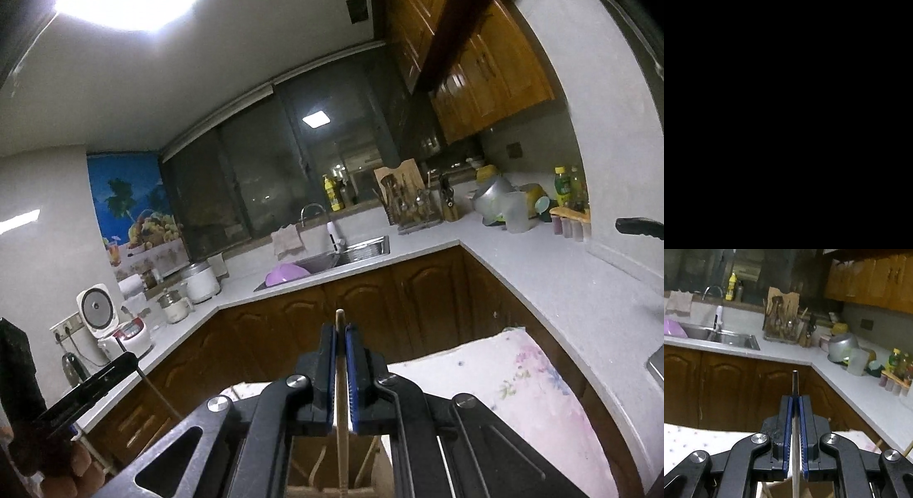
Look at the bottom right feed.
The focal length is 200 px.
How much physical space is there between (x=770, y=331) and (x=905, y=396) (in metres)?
1.102

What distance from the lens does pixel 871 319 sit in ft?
5.096

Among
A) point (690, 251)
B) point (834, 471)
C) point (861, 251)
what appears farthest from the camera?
point (690, 251)

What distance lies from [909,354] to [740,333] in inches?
51.92

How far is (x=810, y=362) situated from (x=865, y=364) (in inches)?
14.50

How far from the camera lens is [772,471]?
67mm

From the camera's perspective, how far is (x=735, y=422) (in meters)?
1.367

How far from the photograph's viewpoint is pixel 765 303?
1.562 m

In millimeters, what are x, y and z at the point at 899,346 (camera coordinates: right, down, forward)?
(784, -173, 1237)

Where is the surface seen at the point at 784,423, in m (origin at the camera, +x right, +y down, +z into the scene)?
(-0.002, 0.024, 0.093)

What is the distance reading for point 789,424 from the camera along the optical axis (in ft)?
0.303

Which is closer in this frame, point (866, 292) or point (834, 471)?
point (834, 471)

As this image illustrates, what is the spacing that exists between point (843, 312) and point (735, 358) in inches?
51.86

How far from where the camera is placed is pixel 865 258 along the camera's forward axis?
1.213 metres

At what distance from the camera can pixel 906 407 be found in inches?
34.94

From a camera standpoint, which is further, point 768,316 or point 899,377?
point 768,316

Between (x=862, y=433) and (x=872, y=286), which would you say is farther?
(x=872, y=286)

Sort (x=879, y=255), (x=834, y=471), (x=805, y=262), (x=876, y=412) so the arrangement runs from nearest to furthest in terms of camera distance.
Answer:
1. (x=834, y=471)
2. (x=876, y=412)
3. (x=879, y=255)
4. (x=805, y=262)

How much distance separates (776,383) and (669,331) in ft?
2.688

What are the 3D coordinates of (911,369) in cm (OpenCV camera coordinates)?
(75.7, -0.3, 105.5)

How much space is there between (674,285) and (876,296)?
1.694 m

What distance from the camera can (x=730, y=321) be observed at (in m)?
1.582

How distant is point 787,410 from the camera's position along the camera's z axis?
10.6 centimetres
